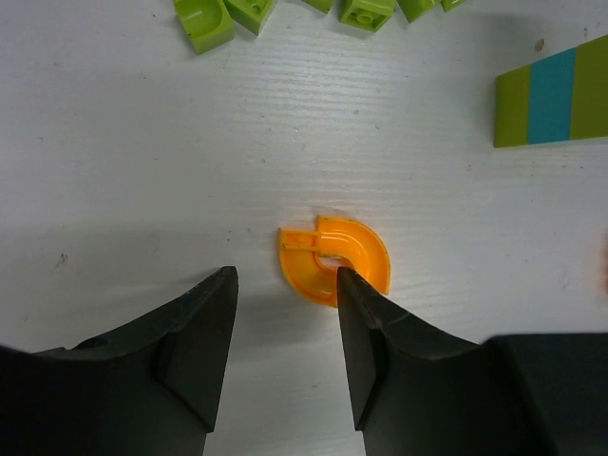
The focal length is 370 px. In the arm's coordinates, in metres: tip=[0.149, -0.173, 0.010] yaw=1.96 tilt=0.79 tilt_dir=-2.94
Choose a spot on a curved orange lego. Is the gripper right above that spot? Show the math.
Curved orange lego: pixel (334, 258)
Spot straight below the gripper: (290, 272)
Offset right in the image ≈ 0.020 m
Offset up in the image ≈ 0.004 m
Image right, in the arm's axes = (cos(yaw), sin(yaw)) = (cos(1.96), sin(1.96)) = (-0.379, 0.925)
Image up, in the arm's axes = (-sin(yaw), cos(yaw)) = (-0.925, -0.379)
Move = offset right * image right + offset up * image up = 0.020 * (-0.379, 0.925) + 0.004 * (-0.925, -0.379) = (-0.011, 0.017) m
Target = tip + move = (0.149, -0.173) + (-0.011, 0.017) = (0.138, -0.156) m
Length of the move = sqrt((-0.011)^2 + 0.017^2) = 0.02025 m
Lined up (within 0.02 m)? 0.02025 >= 0.02, so no
